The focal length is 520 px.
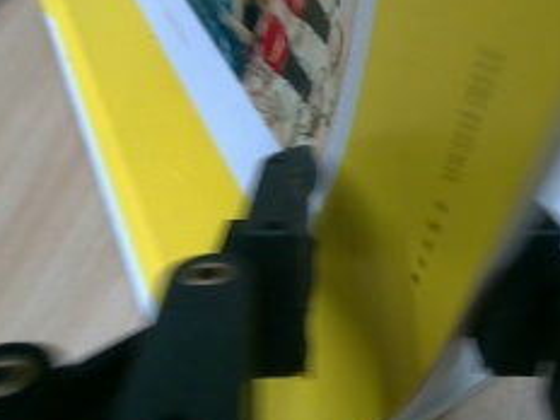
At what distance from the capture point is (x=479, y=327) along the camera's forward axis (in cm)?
8.3

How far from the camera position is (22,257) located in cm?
17.4

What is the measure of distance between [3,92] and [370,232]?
18.7 centimetres

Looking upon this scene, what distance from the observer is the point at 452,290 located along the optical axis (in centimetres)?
8.1

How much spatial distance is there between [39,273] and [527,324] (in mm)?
143

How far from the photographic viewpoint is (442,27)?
0.071m

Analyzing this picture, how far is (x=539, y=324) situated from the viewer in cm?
7.9

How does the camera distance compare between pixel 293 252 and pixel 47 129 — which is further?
pixel 47 129

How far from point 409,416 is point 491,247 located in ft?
0.202

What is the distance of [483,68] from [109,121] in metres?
0.153

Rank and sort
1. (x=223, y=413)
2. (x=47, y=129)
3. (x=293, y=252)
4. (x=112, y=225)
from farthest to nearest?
1. (x=47, y=129)
2. (x=112, y=225)
3. (x=293, y=252)
4. (x=223, y=413)

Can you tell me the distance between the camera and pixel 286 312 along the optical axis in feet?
0.277

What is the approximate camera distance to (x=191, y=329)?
67mm

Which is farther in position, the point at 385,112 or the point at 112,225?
the point at 112,225

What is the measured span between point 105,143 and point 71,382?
132 millimetres

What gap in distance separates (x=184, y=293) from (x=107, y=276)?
95 millimetres

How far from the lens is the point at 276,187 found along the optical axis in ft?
0.323

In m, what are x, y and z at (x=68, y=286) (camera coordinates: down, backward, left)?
(0.023, -0.163, 0.062)

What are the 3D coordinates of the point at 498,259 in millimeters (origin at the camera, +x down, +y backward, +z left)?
(7, -75, -33)

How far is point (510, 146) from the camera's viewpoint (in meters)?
0.066

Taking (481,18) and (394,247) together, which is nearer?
(481,18)

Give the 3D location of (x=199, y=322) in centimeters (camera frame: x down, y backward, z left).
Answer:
(1.4, -6.8, 1.0)

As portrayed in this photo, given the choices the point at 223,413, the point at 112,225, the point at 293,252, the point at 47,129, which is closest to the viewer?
the point at 223,413
